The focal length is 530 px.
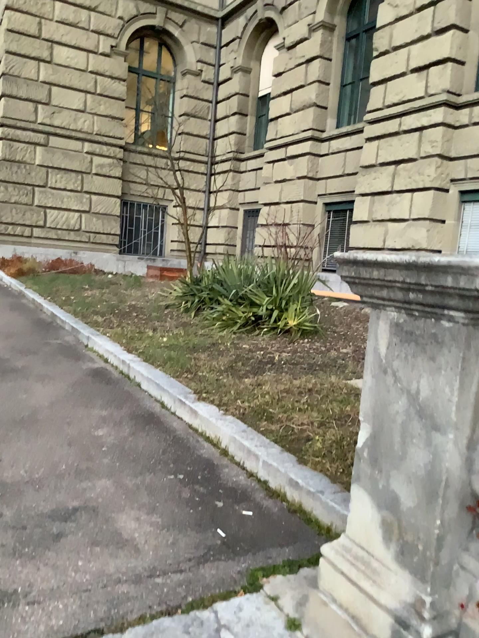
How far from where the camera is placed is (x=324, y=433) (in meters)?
2.66

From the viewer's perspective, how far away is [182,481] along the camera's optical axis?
2.38 meters

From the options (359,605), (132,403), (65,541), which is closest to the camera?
(359,605)

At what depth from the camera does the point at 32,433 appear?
9.19ft

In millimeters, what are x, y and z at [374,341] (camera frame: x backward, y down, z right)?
(-1552, 87, 399)

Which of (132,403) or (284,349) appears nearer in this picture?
(132,403)

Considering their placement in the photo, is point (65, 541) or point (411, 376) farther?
point (65, 541)

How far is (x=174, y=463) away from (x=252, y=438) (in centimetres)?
40

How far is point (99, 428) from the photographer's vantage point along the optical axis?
116 inches

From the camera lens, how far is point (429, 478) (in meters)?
1.35

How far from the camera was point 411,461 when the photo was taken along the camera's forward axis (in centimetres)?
140

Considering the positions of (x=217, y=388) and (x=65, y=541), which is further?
(x=217, y=388)

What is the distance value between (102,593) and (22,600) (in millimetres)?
220

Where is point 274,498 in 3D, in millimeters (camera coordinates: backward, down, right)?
(-2396, 847, 163)

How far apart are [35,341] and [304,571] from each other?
3.86m

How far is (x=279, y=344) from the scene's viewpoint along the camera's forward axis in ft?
16.0

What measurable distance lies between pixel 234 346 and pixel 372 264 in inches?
133

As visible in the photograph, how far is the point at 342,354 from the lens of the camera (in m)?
4.39

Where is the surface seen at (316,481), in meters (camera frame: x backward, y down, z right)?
(-2.25, 0.72, 0.33)

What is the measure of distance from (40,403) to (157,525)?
164cm

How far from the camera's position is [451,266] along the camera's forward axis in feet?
4.05

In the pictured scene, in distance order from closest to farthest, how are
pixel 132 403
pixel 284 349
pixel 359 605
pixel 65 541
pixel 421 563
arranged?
pixel 421 563 → pixel 359 605 → pixel 65 541 → pixel 132 403 → pixel 284 349

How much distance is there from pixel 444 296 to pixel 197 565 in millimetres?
1172
